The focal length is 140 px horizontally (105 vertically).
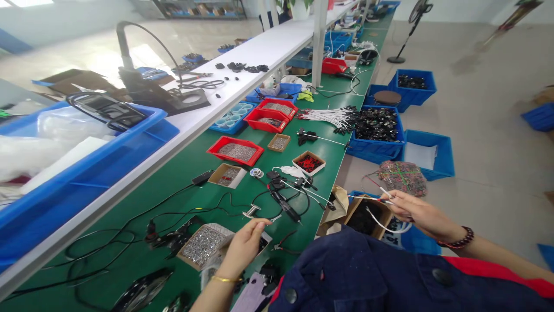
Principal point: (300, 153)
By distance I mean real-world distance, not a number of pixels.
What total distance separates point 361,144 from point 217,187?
1176 millimetres

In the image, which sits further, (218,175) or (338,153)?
(338,153)

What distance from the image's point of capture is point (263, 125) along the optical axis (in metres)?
0.895

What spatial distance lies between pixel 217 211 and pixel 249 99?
1.063 m

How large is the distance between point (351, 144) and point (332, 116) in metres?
0.483

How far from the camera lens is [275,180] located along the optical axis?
2.336 ft

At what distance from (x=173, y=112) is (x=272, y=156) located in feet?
1.724

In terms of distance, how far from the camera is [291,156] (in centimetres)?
85.7

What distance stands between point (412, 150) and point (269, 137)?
1.743m

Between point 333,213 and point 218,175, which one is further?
point 333,213

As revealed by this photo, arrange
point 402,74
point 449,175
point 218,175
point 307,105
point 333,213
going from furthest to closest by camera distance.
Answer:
point 402,74, point 449,175, point 307,105, point 333,213, point 218,175

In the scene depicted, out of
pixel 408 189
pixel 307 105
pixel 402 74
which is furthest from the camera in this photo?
pixel 402 74

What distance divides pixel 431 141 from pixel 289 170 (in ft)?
5.949

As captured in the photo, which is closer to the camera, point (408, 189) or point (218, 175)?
point (218, 175)

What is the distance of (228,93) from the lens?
1.521 ft

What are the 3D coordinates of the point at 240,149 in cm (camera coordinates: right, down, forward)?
(-35.7, -3.3, 82.3)

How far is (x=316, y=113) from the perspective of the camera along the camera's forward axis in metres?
1.026

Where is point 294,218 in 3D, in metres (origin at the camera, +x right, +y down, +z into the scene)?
(-0.028, 0.378, 0.613)

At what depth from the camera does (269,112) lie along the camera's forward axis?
3.148 feet

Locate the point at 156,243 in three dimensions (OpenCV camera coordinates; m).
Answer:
(-0.576, 0.477, 0.552)

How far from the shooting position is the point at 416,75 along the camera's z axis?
5.900 ft

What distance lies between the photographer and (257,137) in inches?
37.01

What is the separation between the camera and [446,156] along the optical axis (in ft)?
4.682
